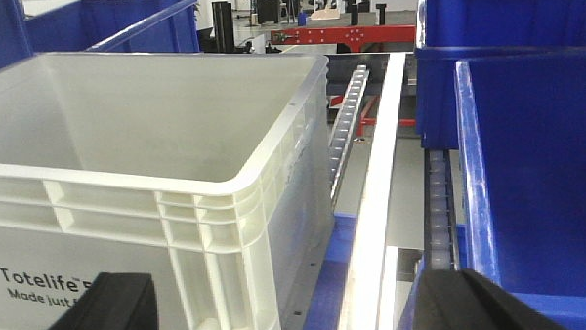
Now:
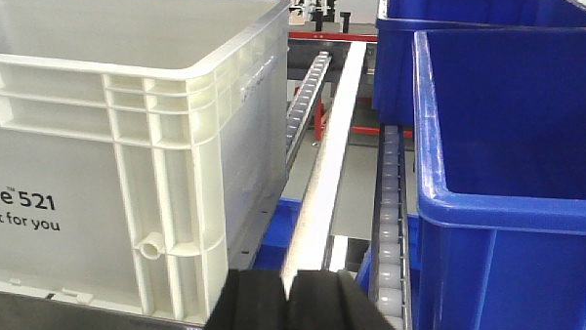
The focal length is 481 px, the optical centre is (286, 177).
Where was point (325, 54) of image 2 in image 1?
[363, 68]
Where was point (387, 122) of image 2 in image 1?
[431, 148]
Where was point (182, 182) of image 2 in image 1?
[234, 278]
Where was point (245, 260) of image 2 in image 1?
[299, 322]
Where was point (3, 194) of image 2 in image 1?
[69, 284]
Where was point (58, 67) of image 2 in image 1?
[113, 185]
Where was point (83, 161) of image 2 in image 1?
[140, 259]
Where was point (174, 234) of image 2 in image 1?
[229, 322]
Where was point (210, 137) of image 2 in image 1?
[258, 235]
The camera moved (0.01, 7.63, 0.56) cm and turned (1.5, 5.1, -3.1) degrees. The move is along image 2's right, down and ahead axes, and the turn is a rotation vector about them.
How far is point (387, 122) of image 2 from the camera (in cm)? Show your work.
Same point in image 1: (431, 148)
Lens distortion: small
With the camera's turn undone = (431, 148) rotated by (-1.5, -5.1, 3.1) degrees = (386, 168)
Shift in y = 168 - 122 = 46 px
Pixels from centre = 168 - 177 = -9 px
Depth = (focal length * move down - pixels from centre * move ahead) / shift = (481 * 7.63 - (-9) * 0.56) / 46 = (3670.03 - (-5.04)) / 46 = 3675.07 / 46 = 79.9 cm
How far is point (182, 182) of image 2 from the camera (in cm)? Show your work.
Same point in image 1: (234, 278)
Lens distortion: small
With the camera's turn undone = (234, 278) rotated by (-1.5, -5.1, 3.1) degrees = (184, 289)
Shift in y = 289 - 182 = 107 px
Pixels from centre = 289 - 177 = 112 px
Depth = (focal length * move down - pixels from centre * move ahead) / shift = (481 * 7.63 - 112 * 0.56) / 107 = (3670.03 - 62.72) / 107 = 3607.31 / 107 = 33.7 cm
